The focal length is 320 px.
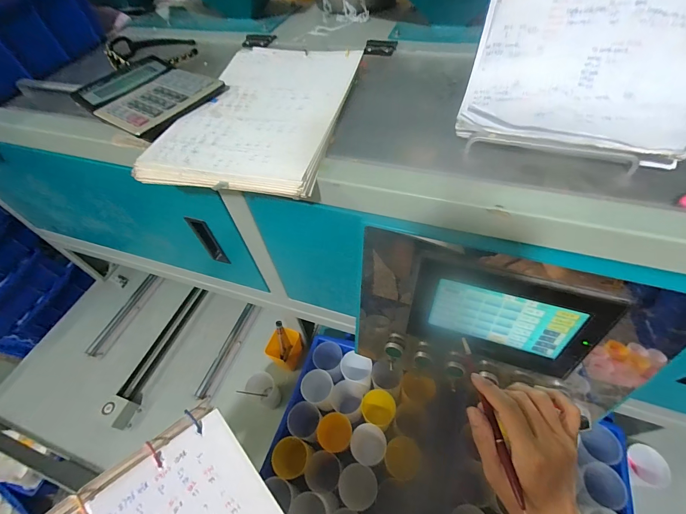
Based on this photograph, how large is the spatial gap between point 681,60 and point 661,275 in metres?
0.21

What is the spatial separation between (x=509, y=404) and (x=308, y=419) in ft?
1.52

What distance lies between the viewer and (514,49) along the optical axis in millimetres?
349

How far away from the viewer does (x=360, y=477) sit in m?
0.54

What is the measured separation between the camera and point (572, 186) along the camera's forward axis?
331 mm

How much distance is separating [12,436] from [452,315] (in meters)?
1.15

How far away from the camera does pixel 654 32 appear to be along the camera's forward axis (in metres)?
0.31

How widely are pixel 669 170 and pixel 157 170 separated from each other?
20.89 inches

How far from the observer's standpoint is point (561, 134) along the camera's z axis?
0.32 metres

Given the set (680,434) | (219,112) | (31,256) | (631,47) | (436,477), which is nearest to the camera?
(631,47)

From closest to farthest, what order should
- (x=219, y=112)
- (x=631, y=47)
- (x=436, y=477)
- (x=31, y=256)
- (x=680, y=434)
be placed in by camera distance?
(x=631, y=47), (x=219, y=112), (x=436, y=477), (x=680, y=434), (x=31, y=256)

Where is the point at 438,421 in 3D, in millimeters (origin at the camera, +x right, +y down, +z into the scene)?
(173, 297, 581)

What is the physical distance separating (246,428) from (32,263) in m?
0.74

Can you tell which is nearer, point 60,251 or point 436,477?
point 436,477

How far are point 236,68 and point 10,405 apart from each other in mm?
989

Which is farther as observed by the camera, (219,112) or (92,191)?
(92,191)

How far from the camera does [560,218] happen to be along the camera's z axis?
0.31m

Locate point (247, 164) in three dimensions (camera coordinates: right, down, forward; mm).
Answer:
(-105, -102, 354)

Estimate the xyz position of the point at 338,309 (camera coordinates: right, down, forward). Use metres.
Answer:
(-0.008, 0.095, 0.577)

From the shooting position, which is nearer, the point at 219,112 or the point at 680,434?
the point at 219,112

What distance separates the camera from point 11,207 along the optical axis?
2.405 feet

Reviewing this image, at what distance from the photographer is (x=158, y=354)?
32.78 inches

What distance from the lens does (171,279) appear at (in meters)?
1.03
